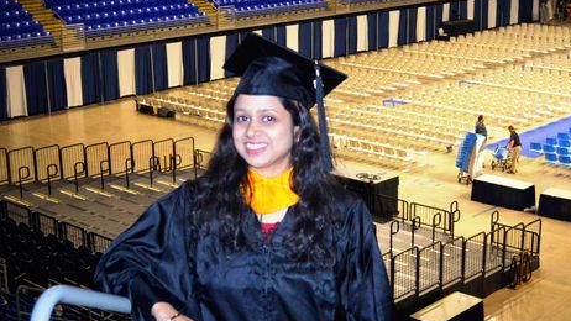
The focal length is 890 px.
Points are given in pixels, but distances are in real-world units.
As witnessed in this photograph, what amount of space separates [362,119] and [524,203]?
24.1 feet

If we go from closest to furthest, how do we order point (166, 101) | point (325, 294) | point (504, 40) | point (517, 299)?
point (325, 294) < point (517, 299) < point (166, 101) < point (504, 40)

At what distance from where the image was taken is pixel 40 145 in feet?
75.8

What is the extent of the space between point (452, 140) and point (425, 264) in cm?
885

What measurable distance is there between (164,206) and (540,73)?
29818mm

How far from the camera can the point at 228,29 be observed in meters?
32.3

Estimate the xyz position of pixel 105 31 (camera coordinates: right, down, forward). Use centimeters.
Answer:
(-579, -416, 2897)

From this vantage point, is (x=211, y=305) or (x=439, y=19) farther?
(x=439, y=19)

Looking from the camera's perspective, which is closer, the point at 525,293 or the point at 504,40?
the point at 525,293

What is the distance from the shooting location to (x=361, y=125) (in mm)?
24193

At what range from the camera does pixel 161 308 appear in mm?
3058

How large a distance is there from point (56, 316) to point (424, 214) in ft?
35.5

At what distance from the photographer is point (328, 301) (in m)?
3.23

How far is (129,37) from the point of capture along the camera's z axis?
2947cm

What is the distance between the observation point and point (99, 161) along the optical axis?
21.6m

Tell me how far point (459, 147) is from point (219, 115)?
717cm

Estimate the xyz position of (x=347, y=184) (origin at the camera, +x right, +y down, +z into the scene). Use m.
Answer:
(1.26, 0.49, 17.94)

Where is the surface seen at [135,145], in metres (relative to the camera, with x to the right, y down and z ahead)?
(-3.86, -0.40, 23.10)

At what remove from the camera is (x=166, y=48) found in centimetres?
3017

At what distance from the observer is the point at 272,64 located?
344 centimetres

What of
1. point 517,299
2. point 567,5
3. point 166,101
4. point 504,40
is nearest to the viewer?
point 517,299

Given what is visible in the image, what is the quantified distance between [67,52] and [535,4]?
27731 mm

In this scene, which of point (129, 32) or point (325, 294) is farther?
point (129, 32)
